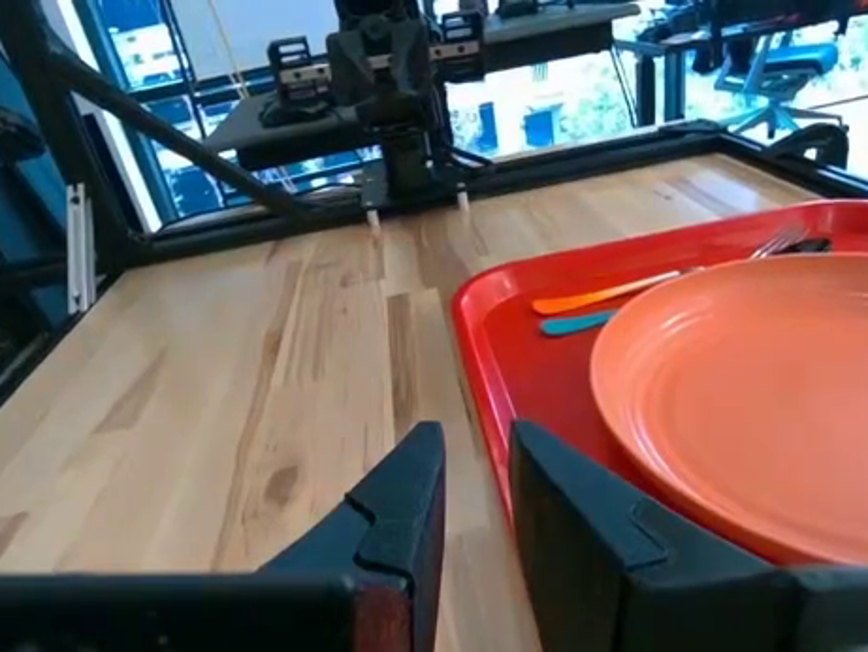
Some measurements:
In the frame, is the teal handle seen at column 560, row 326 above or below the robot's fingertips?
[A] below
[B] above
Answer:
[B] above
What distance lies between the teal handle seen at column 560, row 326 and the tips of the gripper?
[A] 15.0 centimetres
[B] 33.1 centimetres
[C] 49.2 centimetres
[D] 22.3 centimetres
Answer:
[B] 33.1 centimetres
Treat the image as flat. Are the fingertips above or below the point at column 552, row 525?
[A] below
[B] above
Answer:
[B] above
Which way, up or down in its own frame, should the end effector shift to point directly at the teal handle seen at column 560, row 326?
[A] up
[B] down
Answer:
[B] down
